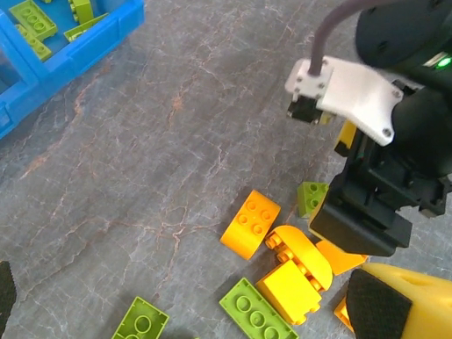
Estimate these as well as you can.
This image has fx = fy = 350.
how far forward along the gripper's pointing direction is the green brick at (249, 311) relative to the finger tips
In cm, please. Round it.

About 14 cm

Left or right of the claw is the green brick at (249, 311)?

Right

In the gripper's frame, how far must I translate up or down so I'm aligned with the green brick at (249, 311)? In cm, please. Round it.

18 cm down

